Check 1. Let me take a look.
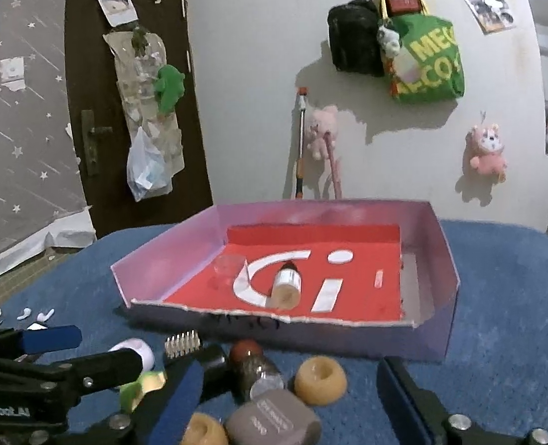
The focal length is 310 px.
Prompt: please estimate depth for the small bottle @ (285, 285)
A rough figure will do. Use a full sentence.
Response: From where the picture was taken, the small bottle @ (285, 285) is about 0.29 m away.

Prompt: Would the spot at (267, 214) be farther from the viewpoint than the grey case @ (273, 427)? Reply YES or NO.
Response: YES

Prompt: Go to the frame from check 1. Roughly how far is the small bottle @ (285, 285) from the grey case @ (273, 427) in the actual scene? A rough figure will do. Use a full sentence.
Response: distance from the small bottle @ (285, 285) to the grey case @ (273, 427) is roughly 0.15 m

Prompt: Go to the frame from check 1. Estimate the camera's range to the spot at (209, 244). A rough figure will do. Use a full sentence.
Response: The camera is separated from the spot at (209, 244) by 0.45 m.

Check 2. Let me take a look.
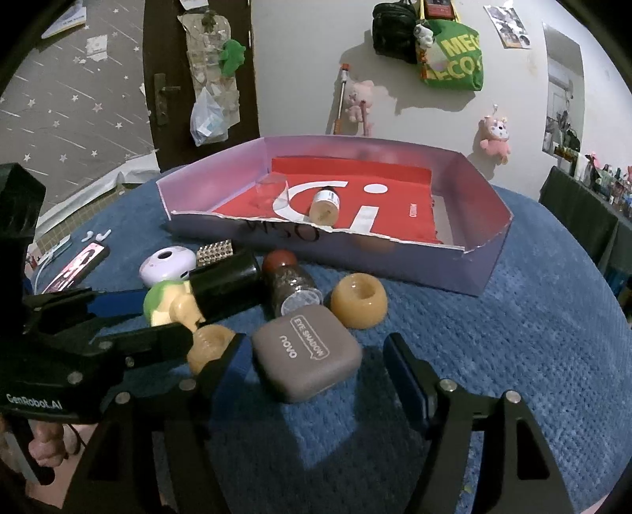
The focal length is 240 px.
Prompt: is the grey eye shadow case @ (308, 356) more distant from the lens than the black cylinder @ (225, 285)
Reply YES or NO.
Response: NO

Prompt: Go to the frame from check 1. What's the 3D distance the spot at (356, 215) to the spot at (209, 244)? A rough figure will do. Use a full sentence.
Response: The real-world distance between the spot at (356, 215) and the spot at (209, 244) is approximately 0.22 m.

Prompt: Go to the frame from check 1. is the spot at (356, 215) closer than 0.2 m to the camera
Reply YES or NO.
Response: NO

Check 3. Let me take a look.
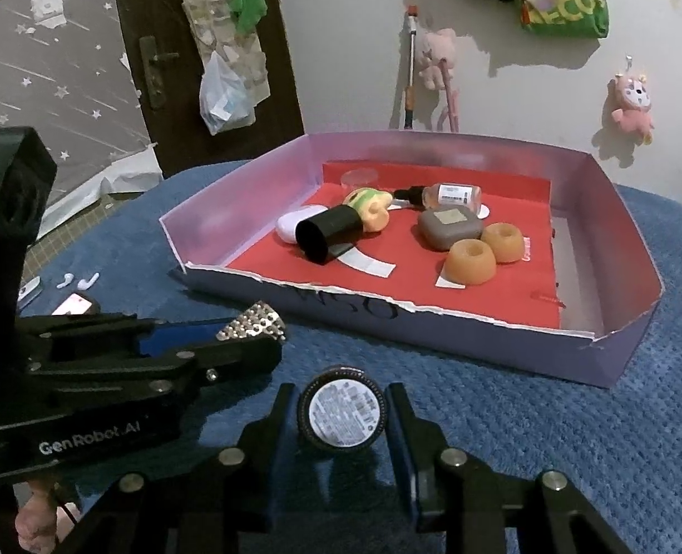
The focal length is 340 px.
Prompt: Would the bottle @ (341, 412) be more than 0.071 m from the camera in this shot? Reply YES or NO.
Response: YES

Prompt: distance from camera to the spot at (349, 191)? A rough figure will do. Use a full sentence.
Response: In camera coordinates, the spot at (349, 191) has a depth of 0.32 m.

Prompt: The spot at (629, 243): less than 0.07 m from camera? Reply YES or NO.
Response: NO

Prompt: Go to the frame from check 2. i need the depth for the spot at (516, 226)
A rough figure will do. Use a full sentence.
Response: The distance from the camera to the spot at (516, 226) comes out to 0.24 m.

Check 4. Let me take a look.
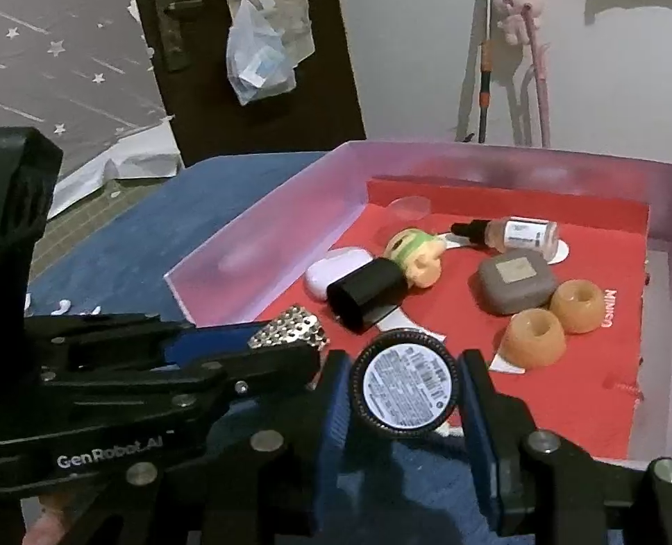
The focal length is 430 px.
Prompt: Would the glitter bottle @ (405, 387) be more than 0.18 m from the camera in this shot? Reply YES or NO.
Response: NO

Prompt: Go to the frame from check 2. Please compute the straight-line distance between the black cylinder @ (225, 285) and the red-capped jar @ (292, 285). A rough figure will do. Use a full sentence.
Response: The vector from the black cylinder @ (225, 285) to the red-capped jar @ (292, 285) has a length of 0.04 m.

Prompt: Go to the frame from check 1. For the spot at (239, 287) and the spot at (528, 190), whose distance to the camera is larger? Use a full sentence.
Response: From the camera's viewpoint, the farther of the spot at (239, 287) and the spot at (528, 190) is the spot at (528, 190).

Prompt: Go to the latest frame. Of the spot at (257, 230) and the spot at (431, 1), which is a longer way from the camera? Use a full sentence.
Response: Out of the spot at (257, 230) and the spot at (431, 1), the one further from the camera is the spot at (431, 1).

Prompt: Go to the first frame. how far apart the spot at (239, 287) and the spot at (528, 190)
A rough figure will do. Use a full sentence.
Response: The estimated distance from the spot at (528, 190) to the spot at (239, 287) is 1.44 m.

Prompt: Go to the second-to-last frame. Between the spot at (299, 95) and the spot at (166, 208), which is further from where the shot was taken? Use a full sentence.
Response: Of the spot at (166, 208) and the spot at (299, 95), the more distant from the viewpoint is the spot at (299, 95).

